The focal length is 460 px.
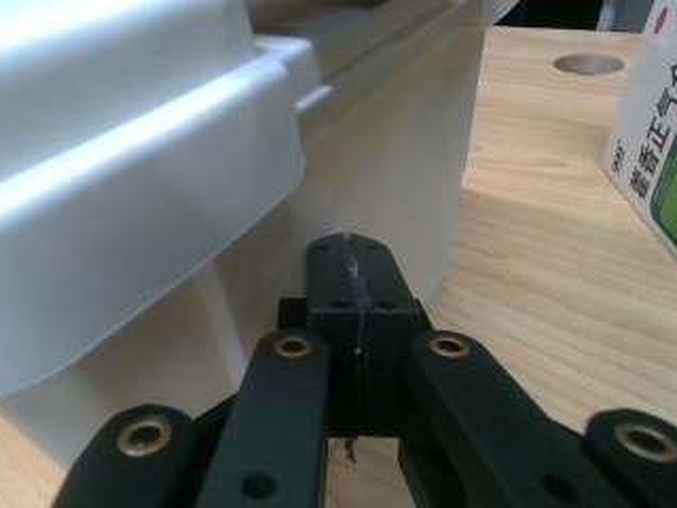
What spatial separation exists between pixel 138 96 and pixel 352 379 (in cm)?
5.5

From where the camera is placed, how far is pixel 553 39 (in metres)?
0.446

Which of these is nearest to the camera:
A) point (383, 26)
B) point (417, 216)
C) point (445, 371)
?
point (445, 371)

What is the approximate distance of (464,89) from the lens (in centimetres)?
17.4

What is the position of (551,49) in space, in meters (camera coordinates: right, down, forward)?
(0.188, -0.182, 0.425)

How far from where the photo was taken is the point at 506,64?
0.409m

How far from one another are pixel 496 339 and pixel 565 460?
5.56 inches

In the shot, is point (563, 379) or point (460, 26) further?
point (563, 379)

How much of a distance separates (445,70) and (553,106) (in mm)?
232

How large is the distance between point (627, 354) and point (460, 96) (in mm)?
113

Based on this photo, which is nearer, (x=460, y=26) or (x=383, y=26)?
(x=383, y=26)

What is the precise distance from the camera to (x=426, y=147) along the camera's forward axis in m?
0.153

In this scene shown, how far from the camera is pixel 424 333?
0.076m

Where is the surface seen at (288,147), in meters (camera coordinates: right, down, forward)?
(-0.008, -0.017, 0.071)

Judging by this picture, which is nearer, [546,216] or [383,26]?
[383,26]

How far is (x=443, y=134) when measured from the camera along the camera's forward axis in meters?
0.166

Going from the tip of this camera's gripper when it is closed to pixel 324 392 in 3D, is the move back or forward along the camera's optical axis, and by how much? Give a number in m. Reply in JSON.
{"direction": "back", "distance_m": 0.052}

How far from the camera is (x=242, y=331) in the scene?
3.47 inches

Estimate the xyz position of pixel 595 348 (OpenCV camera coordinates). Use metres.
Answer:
(0.096, 0.036, 0.182)

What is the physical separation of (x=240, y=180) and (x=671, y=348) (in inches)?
7.25

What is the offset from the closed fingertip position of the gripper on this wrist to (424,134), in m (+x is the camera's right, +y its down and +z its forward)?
(0.027, -0.043, 0.031)

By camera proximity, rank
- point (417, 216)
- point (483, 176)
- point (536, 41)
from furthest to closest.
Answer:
1. point (536, 41)
2. point (483, 176)
3. point (417, 216)

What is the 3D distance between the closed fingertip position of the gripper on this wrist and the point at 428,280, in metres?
0.094

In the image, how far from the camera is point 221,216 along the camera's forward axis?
0.209ft

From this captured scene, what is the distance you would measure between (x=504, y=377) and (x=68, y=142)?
0.063 metres

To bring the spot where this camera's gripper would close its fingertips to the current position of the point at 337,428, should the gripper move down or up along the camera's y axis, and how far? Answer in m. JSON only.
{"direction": "down", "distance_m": 0.024}

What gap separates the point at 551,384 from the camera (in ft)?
0.563
